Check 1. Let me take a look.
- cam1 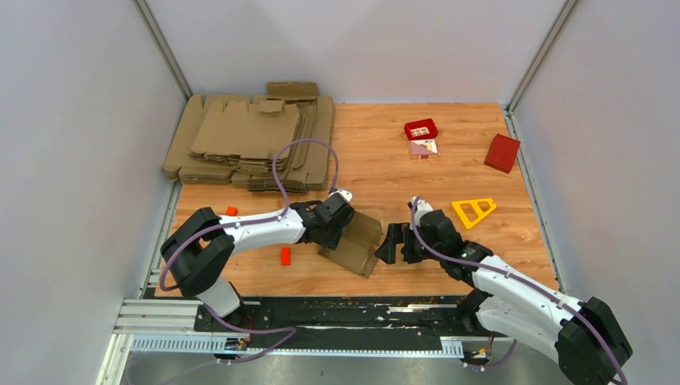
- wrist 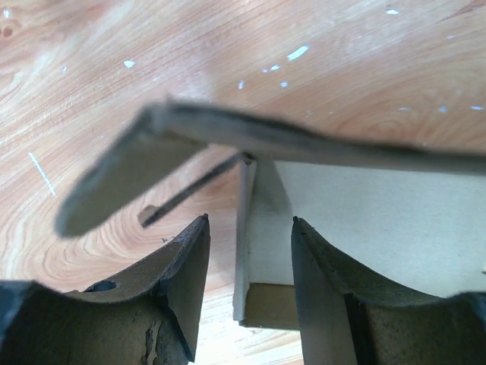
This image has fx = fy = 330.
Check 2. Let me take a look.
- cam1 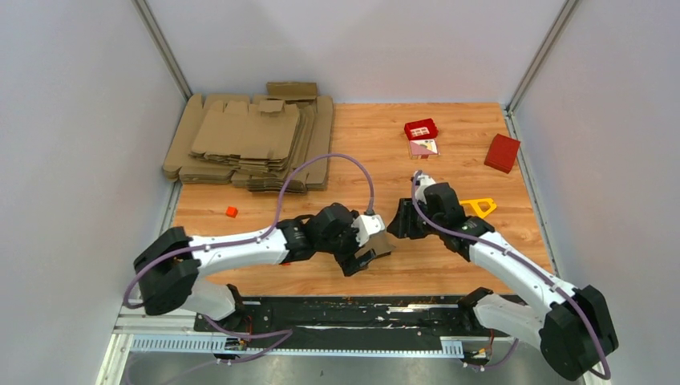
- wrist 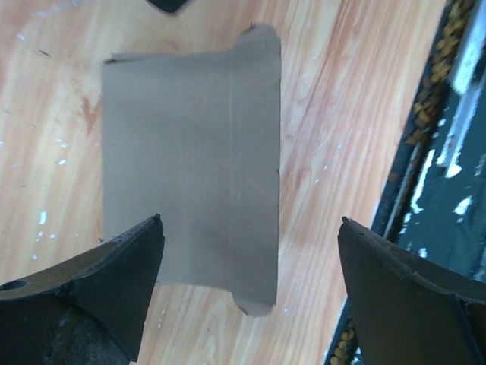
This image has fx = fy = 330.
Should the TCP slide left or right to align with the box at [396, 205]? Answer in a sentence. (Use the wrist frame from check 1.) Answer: The lateral correction needed for the box at [396, 205] is to the right.
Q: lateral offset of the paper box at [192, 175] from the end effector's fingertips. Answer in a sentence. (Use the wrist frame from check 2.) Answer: Seen from the wrist camera, the paper box at [192, 175] is offset from the fingertips by 3.8 centimetres to the left.
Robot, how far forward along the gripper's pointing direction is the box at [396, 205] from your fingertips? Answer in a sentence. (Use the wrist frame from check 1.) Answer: The axial distance from the jaws to the box at [396, 205] is 1.1 centimetres.
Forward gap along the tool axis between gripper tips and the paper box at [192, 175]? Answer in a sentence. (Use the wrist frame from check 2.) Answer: The fingertips would draw level with the paper box at [192, 175] after a forward move of 5.6 centimetres.
